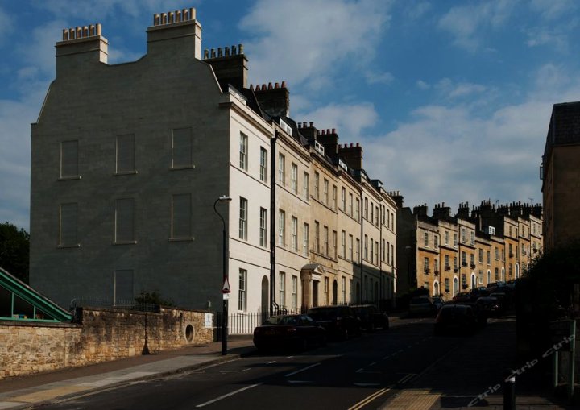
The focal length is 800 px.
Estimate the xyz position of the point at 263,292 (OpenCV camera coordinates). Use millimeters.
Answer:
(-1440, 4828, 43875)

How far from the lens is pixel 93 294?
40.3 m

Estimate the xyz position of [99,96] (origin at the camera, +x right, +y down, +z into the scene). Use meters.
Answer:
(-9.96, -5.69, 41.72)

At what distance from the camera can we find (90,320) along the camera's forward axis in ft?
88.4

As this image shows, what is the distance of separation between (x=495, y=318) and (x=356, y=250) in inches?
510

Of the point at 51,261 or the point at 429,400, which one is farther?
the point at 51,261

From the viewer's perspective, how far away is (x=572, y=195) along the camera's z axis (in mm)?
41875

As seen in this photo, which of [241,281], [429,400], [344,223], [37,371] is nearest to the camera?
[429,400]

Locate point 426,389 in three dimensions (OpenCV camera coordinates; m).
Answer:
(3.16, 4.27, 18.48)

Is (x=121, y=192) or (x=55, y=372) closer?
(x=55, y=372)

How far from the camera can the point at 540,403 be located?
50.7ft

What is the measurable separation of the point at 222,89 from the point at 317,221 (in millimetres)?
13126

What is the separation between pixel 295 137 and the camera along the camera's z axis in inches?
2012

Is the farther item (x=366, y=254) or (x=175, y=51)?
(x=366, y=254)

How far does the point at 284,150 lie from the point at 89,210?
12.0 m

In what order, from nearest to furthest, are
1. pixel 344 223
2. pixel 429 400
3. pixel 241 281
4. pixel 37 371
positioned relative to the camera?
pixel 429 400
pixel 37 371
pixel 241 281
pixel 344 223

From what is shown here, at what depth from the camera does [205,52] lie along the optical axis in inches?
1774

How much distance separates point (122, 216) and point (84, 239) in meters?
2.37

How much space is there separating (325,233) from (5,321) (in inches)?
1330

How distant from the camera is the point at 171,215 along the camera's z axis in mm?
39781

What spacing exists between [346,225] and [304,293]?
11.9 metres

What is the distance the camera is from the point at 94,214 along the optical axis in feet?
135

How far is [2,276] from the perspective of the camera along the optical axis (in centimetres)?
2438
